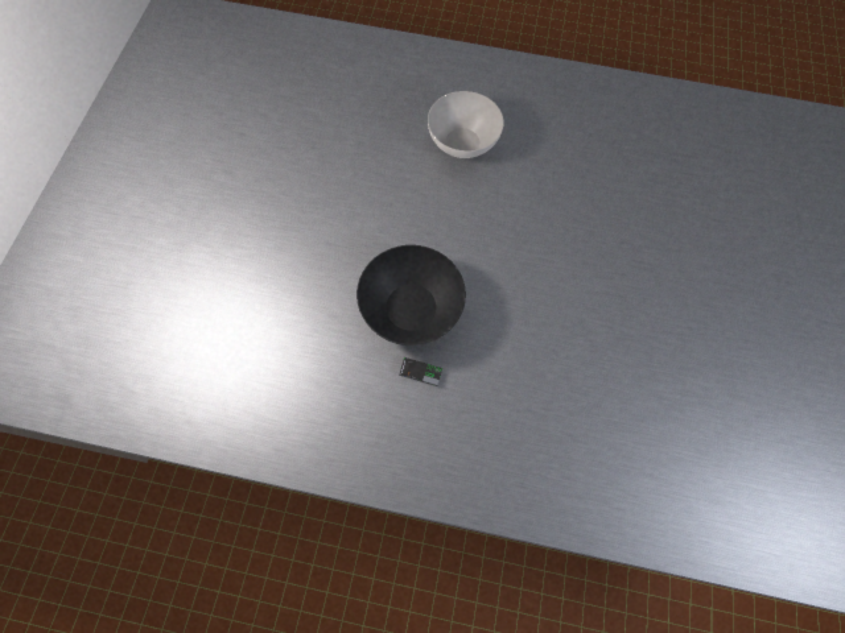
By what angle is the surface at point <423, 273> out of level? 43 degrees
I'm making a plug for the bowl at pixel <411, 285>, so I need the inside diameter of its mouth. 16cm
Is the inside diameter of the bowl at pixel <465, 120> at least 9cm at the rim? yep
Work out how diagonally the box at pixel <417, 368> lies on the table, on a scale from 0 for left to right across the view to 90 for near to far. 16 degrees
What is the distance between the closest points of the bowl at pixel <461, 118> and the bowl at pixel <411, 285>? 19cm
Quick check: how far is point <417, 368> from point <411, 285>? 14cm
